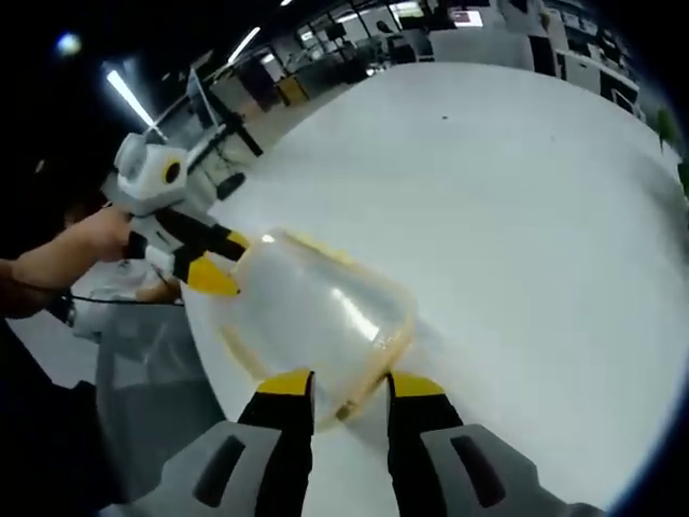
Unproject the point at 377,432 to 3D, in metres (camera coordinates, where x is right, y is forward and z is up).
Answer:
(0.025, 0.154, -0.141)

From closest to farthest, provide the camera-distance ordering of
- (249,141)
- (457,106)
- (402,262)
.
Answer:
(402,262)
(457,106)
(249,141)

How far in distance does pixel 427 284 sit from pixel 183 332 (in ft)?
1.36

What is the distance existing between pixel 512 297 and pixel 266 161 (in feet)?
2.09

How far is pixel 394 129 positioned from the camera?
1.249 ft

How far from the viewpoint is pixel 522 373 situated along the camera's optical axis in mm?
129

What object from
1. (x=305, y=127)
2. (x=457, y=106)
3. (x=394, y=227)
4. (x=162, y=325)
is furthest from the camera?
(x=305, y=127)

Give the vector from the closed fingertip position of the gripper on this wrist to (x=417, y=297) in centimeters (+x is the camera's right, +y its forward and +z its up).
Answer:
(5.3, 7.7, 2.5)

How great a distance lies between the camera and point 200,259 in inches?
6.82

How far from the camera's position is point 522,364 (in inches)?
5.20

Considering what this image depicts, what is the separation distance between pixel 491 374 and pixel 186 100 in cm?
626.8

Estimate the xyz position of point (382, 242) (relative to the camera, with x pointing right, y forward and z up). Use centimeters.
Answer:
(3.9, 25.3, 2.5)

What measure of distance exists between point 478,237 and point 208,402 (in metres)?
0.41

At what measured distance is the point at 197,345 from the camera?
29.8 cm

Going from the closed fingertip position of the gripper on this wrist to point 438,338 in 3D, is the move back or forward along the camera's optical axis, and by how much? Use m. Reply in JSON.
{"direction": "forward", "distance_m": 0.049}

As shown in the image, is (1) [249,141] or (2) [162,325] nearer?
(2) [162,325]

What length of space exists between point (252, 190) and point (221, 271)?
0.38m

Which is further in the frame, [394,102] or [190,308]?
[394,102]

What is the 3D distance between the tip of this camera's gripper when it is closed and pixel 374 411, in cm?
8.0

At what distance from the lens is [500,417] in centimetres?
11.9

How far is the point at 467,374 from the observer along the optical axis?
5.95 inches

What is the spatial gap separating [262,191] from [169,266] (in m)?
0.34

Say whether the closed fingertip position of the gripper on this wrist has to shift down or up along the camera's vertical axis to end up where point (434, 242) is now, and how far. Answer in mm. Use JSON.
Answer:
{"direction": "up", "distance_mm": 79}

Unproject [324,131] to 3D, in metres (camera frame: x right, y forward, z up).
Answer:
(-0.059, 0.506, 0.338)

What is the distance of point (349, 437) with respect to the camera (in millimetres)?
160

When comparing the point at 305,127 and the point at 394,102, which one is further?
the point at 305,127

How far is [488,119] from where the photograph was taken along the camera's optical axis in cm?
29.8
